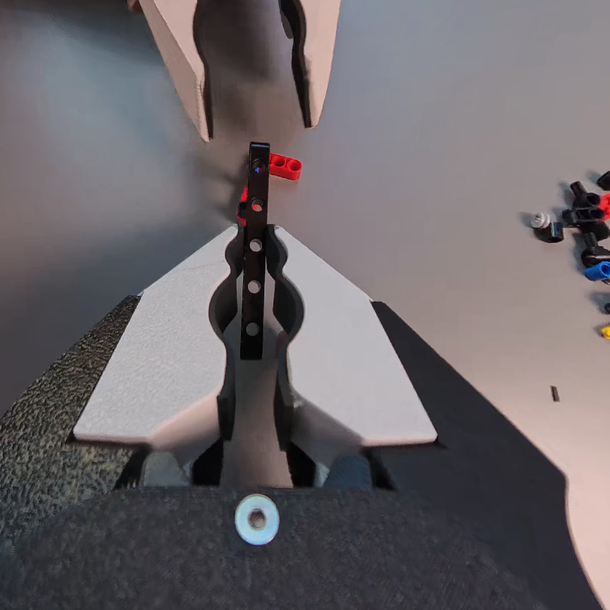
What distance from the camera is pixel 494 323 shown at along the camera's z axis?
0.588 feet

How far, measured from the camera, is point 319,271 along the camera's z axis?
4.21 inches

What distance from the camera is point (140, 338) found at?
0.263 ft

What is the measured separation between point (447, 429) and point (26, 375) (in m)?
0.162

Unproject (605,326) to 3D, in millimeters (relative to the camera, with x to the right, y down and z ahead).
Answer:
(132, 7, 185)

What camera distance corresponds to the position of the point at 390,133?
0.194 m

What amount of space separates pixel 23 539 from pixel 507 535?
0.067m

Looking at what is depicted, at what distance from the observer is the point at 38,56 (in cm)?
17.7

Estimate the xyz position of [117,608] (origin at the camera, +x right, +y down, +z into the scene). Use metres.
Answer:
(-0.022, 0.034, 0.044)

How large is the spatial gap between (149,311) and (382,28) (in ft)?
0.736

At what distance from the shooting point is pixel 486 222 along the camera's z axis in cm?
18.9

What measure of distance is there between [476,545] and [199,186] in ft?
0.552

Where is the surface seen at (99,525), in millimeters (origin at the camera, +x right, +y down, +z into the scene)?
(-28, 29, 49)

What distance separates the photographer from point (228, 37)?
0.196m

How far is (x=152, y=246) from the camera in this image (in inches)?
6.51

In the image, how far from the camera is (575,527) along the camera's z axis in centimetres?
16.6
